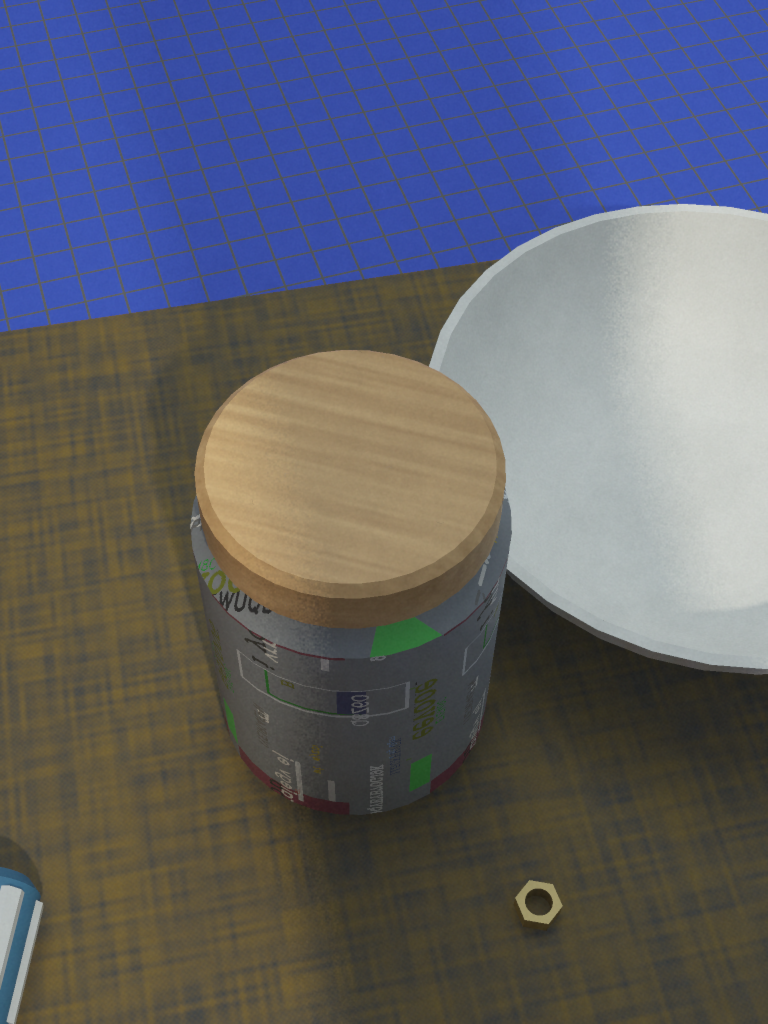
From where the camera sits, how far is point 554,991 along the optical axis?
0.31m

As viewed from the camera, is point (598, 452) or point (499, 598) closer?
point (499, 598)

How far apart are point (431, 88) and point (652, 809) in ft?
0.93

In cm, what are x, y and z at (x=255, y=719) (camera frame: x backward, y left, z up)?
(-30.7, 2.9, -4.7)

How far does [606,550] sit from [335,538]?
13.8 cm

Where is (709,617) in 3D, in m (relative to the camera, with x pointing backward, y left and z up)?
(-0.366, -0.087, -0.028)

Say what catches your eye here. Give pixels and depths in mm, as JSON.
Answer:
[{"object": "nut", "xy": [544, 893], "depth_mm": 324}]

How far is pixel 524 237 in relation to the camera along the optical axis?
45.7 centimetres

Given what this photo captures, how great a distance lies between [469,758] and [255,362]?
0.15 metres

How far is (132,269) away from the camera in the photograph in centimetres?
44.7

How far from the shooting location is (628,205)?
466 mm

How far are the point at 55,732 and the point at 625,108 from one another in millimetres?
302

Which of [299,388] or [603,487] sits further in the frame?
[603,487]

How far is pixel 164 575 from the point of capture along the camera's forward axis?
377mm

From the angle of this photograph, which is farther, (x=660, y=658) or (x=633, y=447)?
(x=633, y=447)

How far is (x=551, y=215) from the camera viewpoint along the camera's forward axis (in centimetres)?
46.3

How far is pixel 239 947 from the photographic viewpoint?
1.045 ft

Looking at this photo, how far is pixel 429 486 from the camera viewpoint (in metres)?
0.27
